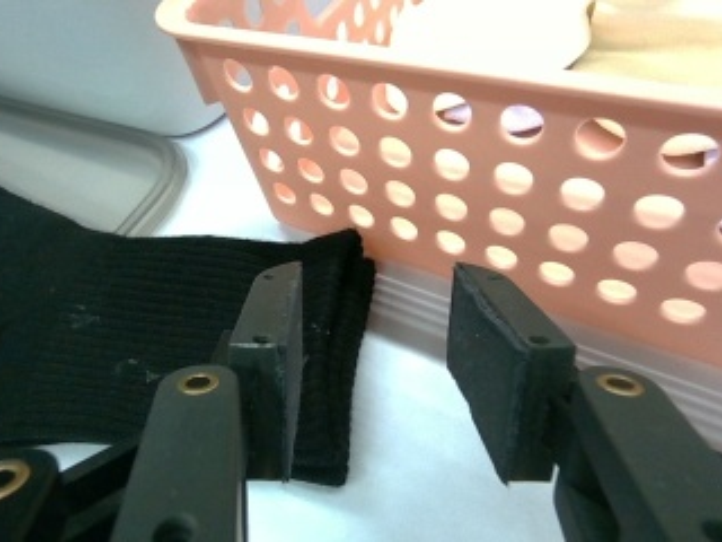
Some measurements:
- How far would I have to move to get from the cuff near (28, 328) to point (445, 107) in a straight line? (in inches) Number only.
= 6.0
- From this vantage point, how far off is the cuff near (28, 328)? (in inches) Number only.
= 6.3
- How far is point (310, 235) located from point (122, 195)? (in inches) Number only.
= 3.7
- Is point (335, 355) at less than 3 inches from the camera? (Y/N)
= N.
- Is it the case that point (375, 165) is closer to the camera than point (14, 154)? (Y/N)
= Y.
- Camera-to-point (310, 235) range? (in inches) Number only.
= 7.1
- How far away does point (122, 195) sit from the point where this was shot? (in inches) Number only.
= 8.3
